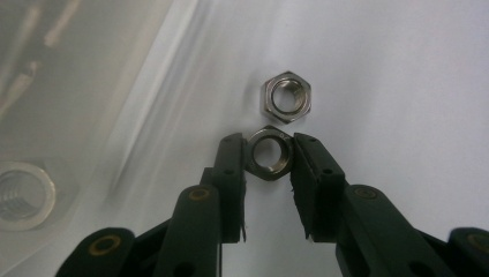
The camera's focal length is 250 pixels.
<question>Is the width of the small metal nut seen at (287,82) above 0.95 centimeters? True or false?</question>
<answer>true</answer>
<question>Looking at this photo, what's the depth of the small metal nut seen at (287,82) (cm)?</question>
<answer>It's about 11.3 centimeters away.</answer>
